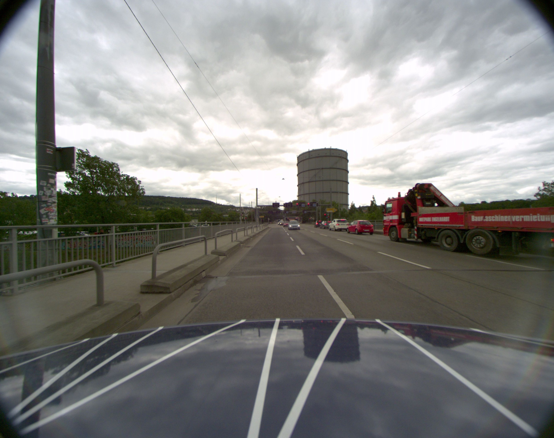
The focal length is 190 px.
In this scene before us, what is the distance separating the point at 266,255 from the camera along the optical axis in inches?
372

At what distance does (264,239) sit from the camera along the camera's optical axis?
55.3 ft

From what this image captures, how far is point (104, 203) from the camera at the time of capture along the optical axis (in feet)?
145

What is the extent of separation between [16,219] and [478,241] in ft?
275

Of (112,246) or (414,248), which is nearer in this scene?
(112,246)

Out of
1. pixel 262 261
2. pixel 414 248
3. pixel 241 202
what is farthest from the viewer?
pixel 241 202

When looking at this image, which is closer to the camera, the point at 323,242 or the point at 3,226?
the point at 323,242

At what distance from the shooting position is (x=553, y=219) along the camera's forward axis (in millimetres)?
5430

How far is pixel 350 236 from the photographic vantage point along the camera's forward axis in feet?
56.8

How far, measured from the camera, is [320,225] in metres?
38.4

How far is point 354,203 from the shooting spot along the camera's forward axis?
56451mm

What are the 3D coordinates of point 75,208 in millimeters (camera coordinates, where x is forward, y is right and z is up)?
(50370, -52358, 3188)

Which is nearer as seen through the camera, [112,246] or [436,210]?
[112,246]

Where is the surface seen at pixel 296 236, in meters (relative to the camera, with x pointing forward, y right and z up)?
(18.27, 1.71, -1.43)

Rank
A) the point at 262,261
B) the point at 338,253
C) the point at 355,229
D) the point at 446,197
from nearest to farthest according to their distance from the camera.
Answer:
1. the point at 262,261
2. the point at 338,253
3. the point at 446,197
4. the point at 355,229

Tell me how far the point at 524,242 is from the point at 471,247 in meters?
1.54

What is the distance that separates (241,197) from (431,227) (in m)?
62.9

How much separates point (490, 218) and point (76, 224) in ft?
244

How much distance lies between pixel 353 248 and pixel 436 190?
19.8 ft

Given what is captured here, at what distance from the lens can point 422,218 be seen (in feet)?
34.0

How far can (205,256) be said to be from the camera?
8332 mm

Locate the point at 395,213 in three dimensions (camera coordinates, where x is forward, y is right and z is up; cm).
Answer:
(1284, 773, 48)

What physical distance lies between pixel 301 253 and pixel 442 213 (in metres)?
8.22
